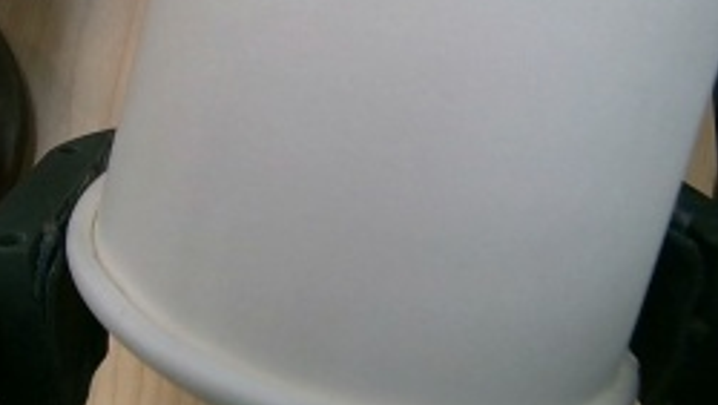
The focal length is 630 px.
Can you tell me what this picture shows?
A close-up of a plain white cup with a rolled rim, between two dark gripper jaws, with a light wooden surface behind it.
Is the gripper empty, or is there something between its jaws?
It isn't empty; there is something between its jaws.
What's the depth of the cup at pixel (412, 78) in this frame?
5.3 cm.
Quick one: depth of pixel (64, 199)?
7.5 cm.
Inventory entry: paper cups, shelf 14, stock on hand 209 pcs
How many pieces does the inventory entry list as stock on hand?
209 pcs
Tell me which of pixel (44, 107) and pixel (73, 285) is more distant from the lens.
Pixel (44, 107).
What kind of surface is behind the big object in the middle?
A light-coloured wooden surface is behind it.
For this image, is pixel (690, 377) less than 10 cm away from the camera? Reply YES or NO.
YES.
